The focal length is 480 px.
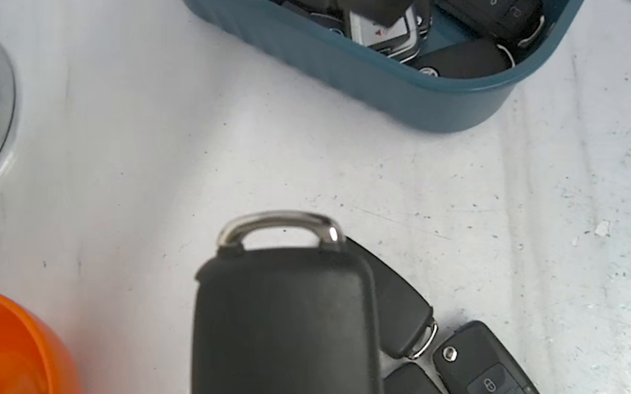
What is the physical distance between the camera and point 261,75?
29.7cm

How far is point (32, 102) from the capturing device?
11.79 inches

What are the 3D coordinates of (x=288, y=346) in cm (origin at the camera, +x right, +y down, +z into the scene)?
(-0.4, 2.3, 7.7)

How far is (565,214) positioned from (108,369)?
251 millimetres

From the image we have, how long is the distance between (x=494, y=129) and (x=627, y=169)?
69mm

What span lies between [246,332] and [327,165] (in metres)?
0.20

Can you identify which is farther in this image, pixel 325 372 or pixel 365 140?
pixel 365 140

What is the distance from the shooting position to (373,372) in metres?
0.08

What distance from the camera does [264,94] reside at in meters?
0.29

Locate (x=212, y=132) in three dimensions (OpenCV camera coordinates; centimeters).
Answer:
(-6.1, -3.5, 28.6)

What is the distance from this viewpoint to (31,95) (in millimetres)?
302

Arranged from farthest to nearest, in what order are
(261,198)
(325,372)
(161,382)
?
(261,198), (161,382), (325,372)

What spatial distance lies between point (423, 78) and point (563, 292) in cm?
12.4

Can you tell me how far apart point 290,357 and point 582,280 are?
222 millimetres

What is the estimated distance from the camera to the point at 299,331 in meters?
0.08

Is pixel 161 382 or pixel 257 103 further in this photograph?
pixel 257 103

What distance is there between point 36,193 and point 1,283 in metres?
0.05

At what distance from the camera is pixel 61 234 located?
0.27 metres

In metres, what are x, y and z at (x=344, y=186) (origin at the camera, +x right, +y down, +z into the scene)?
(0.016, -0.005, 0.271)

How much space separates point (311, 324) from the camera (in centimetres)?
7.7

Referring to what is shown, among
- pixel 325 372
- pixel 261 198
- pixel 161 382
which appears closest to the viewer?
pixel 325 372

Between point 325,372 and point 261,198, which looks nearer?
point 325,372

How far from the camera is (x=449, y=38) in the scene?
0.29m
